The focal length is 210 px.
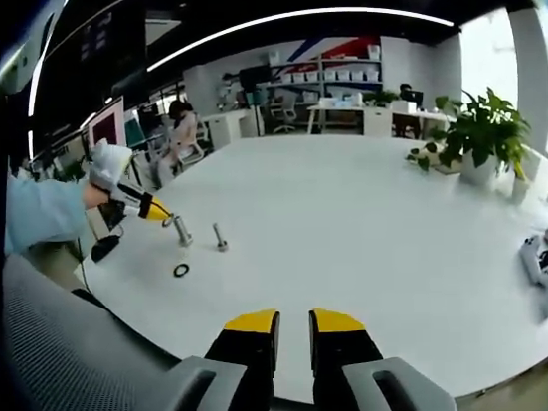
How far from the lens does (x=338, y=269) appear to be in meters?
0.322

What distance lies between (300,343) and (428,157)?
27.28 inches

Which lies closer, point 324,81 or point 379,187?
point 379,187

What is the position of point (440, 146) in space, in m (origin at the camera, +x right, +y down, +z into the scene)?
(0.558, -0.211, 0.527)

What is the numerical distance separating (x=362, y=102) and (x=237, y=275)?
11.371 ft

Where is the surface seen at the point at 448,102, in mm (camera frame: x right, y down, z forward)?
(624, -395, 494)

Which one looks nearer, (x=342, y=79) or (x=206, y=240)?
(x=206, y=240)

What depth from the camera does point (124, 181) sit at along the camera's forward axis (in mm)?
330

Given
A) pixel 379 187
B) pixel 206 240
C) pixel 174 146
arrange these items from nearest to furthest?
pixel 206 240
pixel 379 187
pixel 174 146

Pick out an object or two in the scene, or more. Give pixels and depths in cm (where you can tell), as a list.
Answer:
- stud (220,238): 39.5 cm
- chair (63,348)
- loose washer (181,270): 36.7 cm
- desk (214,179): 74.9 cm

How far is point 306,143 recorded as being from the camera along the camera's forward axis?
996 millimetres

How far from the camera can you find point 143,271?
1.228ft

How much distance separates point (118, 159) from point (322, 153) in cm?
74.5

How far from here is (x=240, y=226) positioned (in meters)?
0.468

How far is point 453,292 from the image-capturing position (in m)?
0.221

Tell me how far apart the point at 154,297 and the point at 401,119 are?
411.3cm

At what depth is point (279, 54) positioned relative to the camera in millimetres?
4783

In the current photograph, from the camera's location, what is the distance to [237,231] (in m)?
0.453
